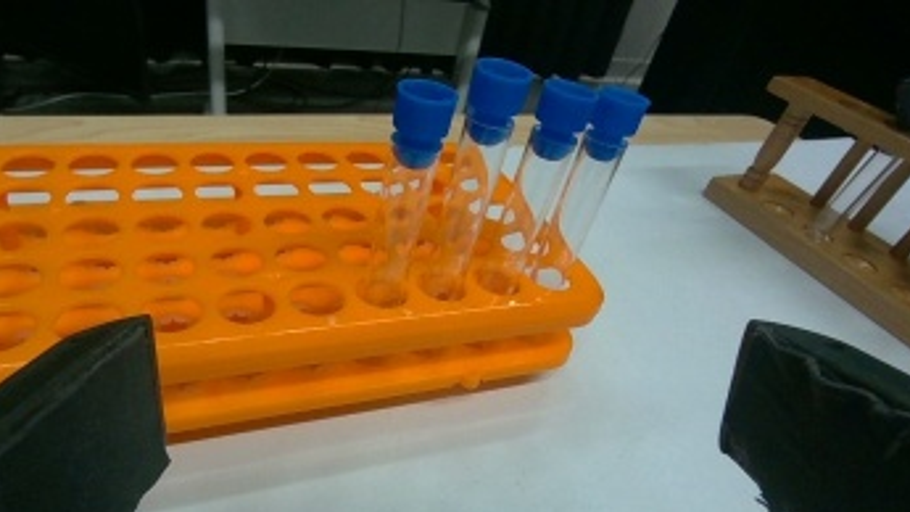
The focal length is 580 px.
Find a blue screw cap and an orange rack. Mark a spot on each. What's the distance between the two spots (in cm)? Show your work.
Blue screw cap: pixel (502, 80), depth: about 15.1 cm
Orange rack: pixel (25, 244), depth: about 19.3 cm
Gap in the image plane: about 15.8 cm
Depth gap = 19.3 - 15.1 = 4.2 cm
Distance = sqrt(gap in the image plane^2 + depth gap^2) = sqrt(15.8^2 + 4.2^2) = 16.3 cm
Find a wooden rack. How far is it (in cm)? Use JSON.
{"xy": [866, 270], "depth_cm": 33.5}
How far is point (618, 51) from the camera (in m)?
2.504
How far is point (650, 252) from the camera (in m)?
0.337
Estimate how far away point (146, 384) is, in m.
0.082
